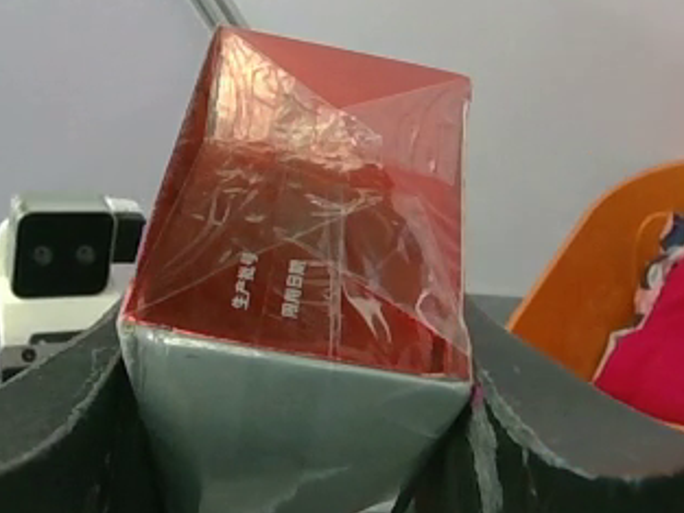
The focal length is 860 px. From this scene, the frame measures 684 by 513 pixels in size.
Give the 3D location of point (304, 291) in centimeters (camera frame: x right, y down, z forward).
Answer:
(-0.4, 0.4, 9.9)

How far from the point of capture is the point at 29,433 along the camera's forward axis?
0.08m

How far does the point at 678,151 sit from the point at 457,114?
67.7 centimetres

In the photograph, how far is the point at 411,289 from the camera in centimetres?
10.1

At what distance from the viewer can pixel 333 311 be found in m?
0.10

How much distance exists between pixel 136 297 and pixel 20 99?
2.704ft

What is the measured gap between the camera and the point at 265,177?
0.11 meters

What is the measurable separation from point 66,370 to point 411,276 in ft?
0.13

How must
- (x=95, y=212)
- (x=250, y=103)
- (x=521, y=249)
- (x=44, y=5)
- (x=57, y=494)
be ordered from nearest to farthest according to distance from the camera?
(x=57, y=494) → (x=250, y=103) → (x=95, y=212) → (x=44, y=5) → (x=521, y=249)

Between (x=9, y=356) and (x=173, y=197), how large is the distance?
266 mm

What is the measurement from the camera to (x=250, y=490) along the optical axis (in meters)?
0.11

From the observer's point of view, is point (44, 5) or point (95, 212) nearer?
point (95, 212)

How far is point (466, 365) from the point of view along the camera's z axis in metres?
0.10

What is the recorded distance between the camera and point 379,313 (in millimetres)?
99

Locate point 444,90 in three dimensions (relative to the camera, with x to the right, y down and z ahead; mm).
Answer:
(15, -24, 121)

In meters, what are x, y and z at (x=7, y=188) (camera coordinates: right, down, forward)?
(-0.335, -0.068, 0.839)

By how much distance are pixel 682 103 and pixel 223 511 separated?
671 millimetres

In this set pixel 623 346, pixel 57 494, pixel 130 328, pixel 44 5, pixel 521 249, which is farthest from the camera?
pixel 521 249

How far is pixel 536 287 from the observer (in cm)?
70.5

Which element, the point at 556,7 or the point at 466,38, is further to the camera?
the point at 466,38

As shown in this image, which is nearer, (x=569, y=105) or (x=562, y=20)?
(x=562, y=20)

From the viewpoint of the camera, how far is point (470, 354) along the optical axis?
0.10 m

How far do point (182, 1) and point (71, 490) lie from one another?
3.126ft
